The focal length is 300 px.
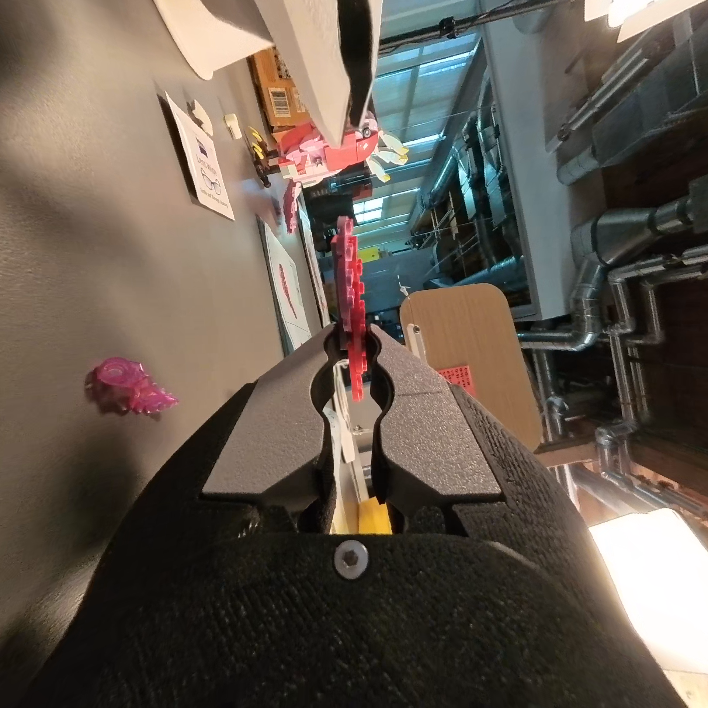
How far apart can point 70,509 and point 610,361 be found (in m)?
3.95

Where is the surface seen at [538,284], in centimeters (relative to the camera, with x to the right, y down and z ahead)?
(174.1, -65.1, 279.6)

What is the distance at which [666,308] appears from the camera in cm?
243.7

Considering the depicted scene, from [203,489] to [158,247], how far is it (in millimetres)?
101

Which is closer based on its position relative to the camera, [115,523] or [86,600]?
[86,600]

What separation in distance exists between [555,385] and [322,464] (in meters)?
4.07

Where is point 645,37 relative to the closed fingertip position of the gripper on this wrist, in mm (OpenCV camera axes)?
(1744, -1876, 1622)

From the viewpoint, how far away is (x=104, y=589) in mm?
50

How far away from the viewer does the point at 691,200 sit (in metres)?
1.78

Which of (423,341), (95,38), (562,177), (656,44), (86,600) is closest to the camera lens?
(86,600)

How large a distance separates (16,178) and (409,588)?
12.3 cm

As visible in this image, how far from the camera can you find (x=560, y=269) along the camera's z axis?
109.31 inches

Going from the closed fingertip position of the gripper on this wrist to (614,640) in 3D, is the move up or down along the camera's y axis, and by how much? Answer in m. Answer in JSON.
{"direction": "down", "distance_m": 0.056}

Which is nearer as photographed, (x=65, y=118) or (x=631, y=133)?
(x=65, y=118)

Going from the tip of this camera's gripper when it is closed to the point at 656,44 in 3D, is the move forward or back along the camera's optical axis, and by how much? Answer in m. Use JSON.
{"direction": "forward", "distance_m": 1.589}

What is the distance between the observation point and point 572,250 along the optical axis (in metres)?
2.76

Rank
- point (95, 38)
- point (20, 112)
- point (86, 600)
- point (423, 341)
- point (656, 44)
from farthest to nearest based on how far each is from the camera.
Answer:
point (656, 44) > point (423, 341) > point (95, 38) > point (20, 112) > point (86, 600)

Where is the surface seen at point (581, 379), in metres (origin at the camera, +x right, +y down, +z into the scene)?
(2.559, 0.292, 3.338)

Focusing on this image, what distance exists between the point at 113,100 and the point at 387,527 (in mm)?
504

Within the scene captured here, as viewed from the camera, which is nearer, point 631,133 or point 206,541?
point 206,541

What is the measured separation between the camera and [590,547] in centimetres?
5.5

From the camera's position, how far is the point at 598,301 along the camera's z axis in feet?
8.42

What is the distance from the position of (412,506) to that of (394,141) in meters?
0.36

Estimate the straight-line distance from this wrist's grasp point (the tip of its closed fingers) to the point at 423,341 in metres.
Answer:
0.42

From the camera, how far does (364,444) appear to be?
448.9 centimetres

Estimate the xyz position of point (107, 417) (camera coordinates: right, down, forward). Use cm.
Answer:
(-6.8, 1.8, 8.2)

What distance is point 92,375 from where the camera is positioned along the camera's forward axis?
3.17 inches
